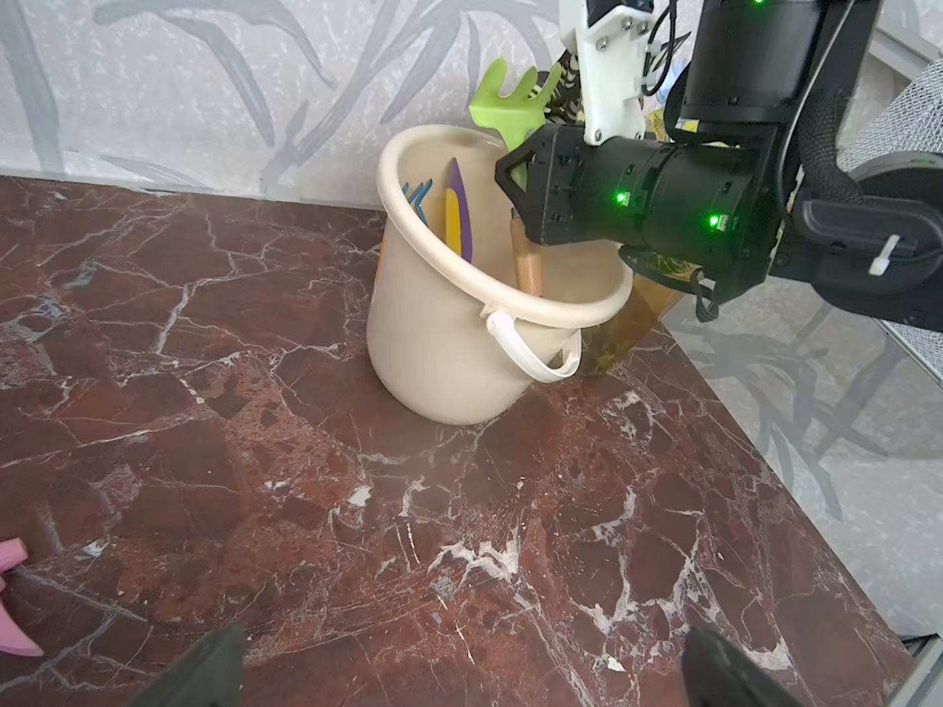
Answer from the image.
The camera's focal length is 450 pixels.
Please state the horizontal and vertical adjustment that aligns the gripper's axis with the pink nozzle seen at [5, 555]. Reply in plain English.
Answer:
Shift 10.2 inches left and 4.0 inches down.
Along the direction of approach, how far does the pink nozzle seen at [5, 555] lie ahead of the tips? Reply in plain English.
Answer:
Still 5.0 inches.
